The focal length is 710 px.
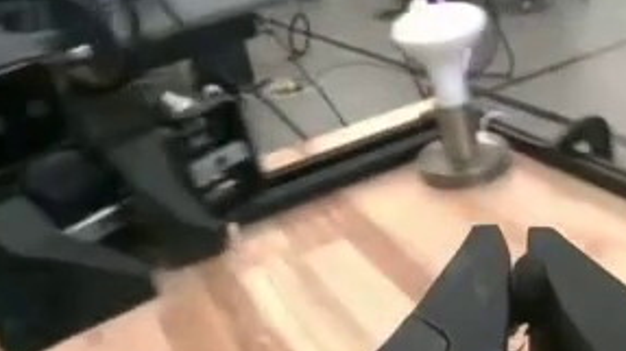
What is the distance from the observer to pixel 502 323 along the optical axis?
0.072 m

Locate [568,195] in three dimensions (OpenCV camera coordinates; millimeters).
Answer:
(239, 19, 639)

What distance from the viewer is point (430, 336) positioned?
0.071 meters

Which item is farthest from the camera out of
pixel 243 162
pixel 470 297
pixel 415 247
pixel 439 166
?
pixel 439 166

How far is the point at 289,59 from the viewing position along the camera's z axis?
4.222 metres

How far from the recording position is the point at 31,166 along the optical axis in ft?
0.980

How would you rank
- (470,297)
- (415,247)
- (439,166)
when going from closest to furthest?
(470,297)
(415,247)
(439,166)

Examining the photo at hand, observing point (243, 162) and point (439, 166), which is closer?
point (243, 162)

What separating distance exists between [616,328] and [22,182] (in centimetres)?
26.8

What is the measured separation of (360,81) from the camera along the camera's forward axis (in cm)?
359.1

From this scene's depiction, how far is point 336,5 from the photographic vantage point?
14.997ft

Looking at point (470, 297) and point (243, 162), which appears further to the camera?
point (243, 162)

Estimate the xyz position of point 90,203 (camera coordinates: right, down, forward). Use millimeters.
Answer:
(-84, 10, 295)

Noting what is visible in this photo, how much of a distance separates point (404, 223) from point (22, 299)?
450 millimetres

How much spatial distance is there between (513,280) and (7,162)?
25.6 cm

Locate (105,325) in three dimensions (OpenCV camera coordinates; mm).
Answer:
(-167, 124, 638)

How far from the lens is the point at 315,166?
813 mm

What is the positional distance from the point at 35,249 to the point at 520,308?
20.2cm

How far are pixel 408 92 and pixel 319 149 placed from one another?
8.188 ft

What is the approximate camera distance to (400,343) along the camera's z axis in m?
0.069

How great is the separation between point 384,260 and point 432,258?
0.043 meters

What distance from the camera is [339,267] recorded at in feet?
2.054
